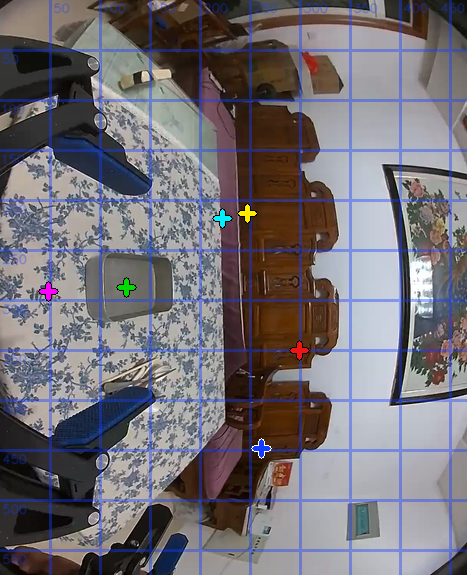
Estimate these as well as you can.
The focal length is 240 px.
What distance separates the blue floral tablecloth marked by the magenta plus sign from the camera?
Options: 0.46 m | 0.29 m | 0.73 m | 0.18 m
0.29 m
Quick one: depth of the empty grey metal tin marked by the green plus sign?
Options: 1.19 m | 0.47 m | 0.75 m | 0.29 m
0.47 m
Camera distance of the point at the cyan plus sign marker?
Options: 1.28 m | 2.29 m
1.28 m
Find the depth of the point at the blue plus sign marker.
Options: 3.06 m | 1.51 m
1.51 m
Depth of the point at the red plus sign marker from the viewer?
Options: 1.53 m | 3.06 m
1.53 m
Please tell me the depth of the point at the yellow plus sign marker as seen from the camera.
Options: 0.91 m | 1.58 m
1.58 m
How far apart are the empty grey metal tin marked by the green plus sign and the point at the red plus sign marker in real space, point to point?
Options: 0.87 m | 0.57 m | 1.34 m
1.34 m
